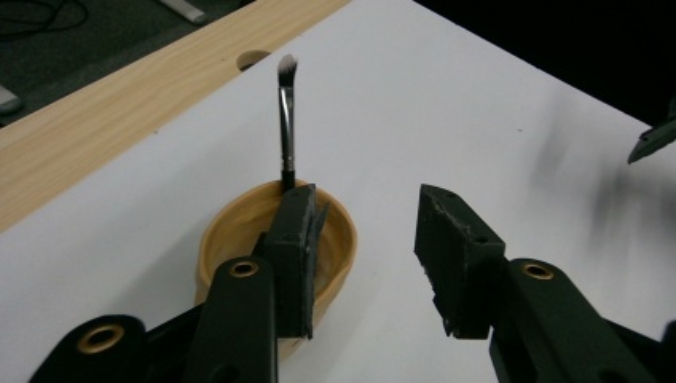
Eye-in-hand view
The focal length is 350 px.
camera proximity the brush at 284,120 vs the light wooden strip at 120,112 = brush
the surface at 332,327 vs the surface at 463,160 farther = surface at 463,160
the surface at 413,72/the surface at 75,80 farther from lens = surface at 75,80
depth at the surface at 233,69 (cm) = 37
more distant of the surface at 303,51 / the surface at 407,270 = surface at 303,51
distance the brush at 284,120 to the light wooden strip at 120,112 (cm) = 22
distance between the surface at 407,270 and the surface at 303,51 (cm) = 26
